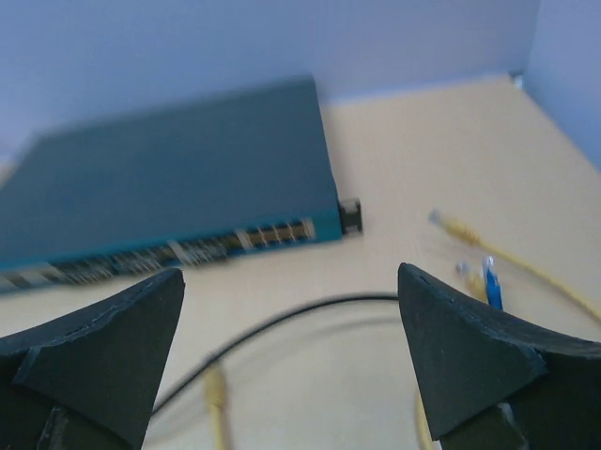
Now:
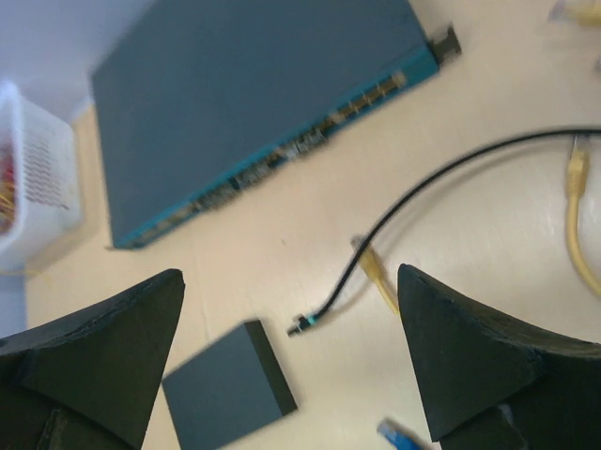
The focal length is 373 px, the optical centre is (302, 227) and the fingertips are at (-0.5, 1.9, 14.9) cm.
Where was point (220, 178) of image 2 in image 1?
[102, 249]
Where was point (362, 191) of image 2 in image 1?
[240, 314]
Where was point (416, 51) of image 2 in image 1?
[329, 209]
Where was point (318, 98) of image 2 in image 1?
[234, 216]
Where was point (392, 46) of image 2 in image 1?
[312, 200]
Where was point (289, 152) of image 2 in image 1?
[185, 254]
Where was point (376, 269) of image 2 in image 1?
[220, 395]
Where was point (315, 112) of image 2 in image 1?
[224, 224]
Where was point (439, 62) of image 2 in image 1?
[343, 231]
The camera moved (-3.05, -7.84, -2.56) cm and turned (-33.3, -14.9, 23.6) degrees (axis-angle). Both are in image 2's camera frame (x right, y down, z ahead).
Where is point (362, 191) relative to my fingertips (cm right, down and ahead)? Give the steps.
Same point in image 1: (240, 314)
Lens distortion: small
With the camera's turn undone = (240, 314) rotated by (33.3, 14.9, -23.6) degrees = (332, 93)
Disparity in y = 93 − 191 = -98 px
Pixels from centre = 93 − 227 = -134 px
Depth = (focal length × move down − pixels from centre × move ahead) / disparity = (373 × (-7.84) − (-134) × (-2.56)) / (-98) = (-2924.32 − 343.04) / (-98) = -3267.36 / (-98) = 33.3 cm
Right of the camera = (x − centre x) × depth / focal length = (362 − 302) × 33.3 / 373 = 5.4 cm
Down from the camera = (y − centre y) × depth / focal length = (191 − 227) × 33.3 / 373 = -3.2 cm
From the fingertips = (right, down, depth) − fingertips = (5.4, -3.2, 33.3) − (-0.5, 1.9, 14.9) = (5.9, -5.1, 18.4) cm
Between the fingers? no
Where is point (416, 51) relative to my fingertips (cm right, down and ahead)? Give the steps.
Same point in image 1: (329, 209)
Lens distortion: small
With the camera's turn undone = (329, 209) rotated by (33.3, 14.9, -23.6) degrees = (383, -86)
Disparity in y = -86 − 51 = -137 px
Pixels from centre = -86 − 227 = -313 px
Depth = (focal length × move down − pixels from centre × move ahead) / disparity = (373 × (-7.84) − (-313) × (-2.56)) / (-137) = (-2924.32 − 801.28) / (-137) = -3725.6 / (-137) = 27.2 cm
Right of the camera ≈ 8.4 cm
Down from the camera ≈ -13.1 cm
From the fingertips = (right, down, depth) − fingertips = (8.4, -13.1, 27.2) − (-0.5, 1.9, 14.9) = (8.9, -15.0, 12.3) cm
Between the fingers? no
